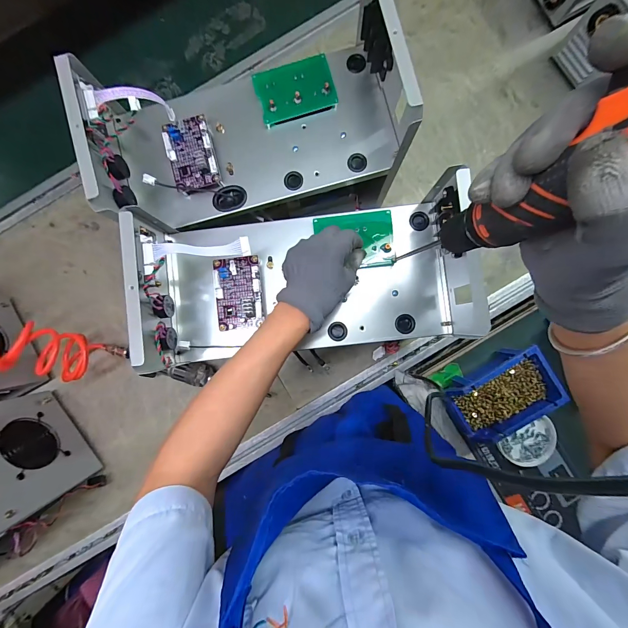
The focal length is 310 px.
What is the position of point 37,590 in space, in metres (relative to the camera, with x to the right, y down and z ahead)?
(-0.543, 0.543, 0.607)

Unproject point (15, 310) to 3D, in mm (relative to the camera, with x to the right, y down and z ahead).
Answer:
(-583, -7, 603)

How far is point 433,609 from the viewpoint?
0.176 meters

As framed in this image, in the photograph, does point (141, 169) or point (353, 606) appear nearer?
point (353, 606)

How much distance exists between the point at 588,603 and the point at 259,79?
58.9 cm

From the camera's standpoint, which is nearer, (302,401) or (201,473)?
(201,473)

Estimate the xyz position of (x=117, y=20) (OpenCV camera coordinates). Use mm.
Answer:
(-542, -812, 854)

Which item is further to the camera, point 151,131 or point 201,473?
point 151,131

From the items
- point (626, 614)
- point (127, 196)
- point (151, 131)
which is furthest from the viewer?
point (151, 131)

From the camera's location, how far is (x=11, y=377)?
537 millimetres

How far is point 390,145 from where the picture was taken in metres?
0.422

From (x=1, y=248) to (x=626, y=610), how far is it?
959mm

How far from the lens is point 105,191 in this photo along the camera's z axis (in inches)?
14.02

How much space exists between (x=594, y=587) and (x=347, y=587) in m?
0.159

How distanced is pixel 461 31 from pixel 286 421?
2.711ft

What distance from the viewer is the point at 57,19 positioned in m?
0.651

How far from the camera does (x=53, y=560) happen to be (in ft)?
1.968

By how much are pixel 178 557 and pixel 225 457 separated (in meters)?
0.092

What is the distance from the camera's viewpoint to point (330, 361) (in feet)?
1.904

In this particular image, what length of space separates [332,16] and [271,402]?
761mm

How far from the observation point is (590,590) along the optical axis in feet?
0.655

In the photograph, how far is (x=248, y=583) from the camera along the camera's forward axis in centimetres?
20.0

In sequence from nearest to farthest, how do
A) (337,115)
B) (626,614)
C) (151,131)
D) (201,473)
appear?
(626,614)
(201,473)
(337,115)
(151,131)
